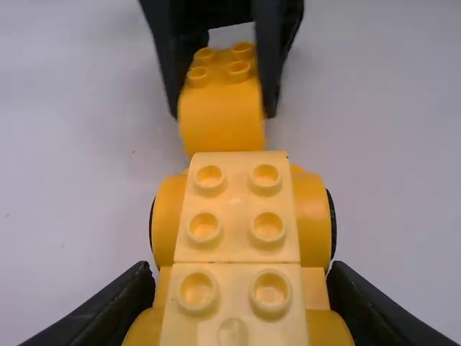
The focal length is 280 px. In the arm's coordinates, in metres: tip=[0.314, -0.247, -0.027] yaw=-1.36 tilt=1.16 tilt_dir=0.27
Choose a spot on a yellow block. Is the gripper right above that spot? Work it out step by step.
Yellow block: at (221, 130)
Going straight down, the gripper lands at: (238, 277)
Offset right in the image: about -0.004 m
Offset up in the image: about 0.049 m
Image right, in the arm's axes = (cos(yaw), sin(yaw)) = (cos(-1.36), sin(-1.36)) = (0.209, -0.978)
Image up, in the arm's axes = (-sin(yaw), cos(yaw)) = (0.978, 0.209)
Move = offset right * image right + offset up * image up = -0.004 * (0.209, -0.978) + 0.049 * (0.978, 0.209) = (0.047, 0.014) m
Target = tip + move = (0.314, -0.247) + (0.047, 0.014) = (0.361, -0.233) m
Length of the move = sqrt(0.047^2 + 0.014^2) = 0.049 m
Lined up (within 0.02 m)? 0.049 >= 0.02, so no
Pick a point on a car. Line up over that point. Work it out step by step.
Car: at (236, 217)
Going straight down, the gripper lands at: (238, 277)
Offset right in the image: about 0.003 m
Offset up in the image: about 0.006 m
Image right, in the arm's axes = (cos(yaw), sin(yaw)) = (cos(-1.36), sin(-1.36)) = (0.209, -0.978)
Image up, in the arm's axes = (-sin(yaw), cos(yaw)) = (0.978, 0.209)
Move = offset right * image right + offset up * image up = 0.003 * (0.209, -0.978) + 0.006 * (0.978, 0.209) = (0.006, -0.002) m
Target = tip + move = (0.314, -0.247) + (0.006, -0.002) = (0.320, -0.249) m
Length of the move = sqrt(0.006^2 + (-0.002)^2) = 0.006 m
Lined up before the move (within 0.02 m)? 0.006 < 0.02, so yes
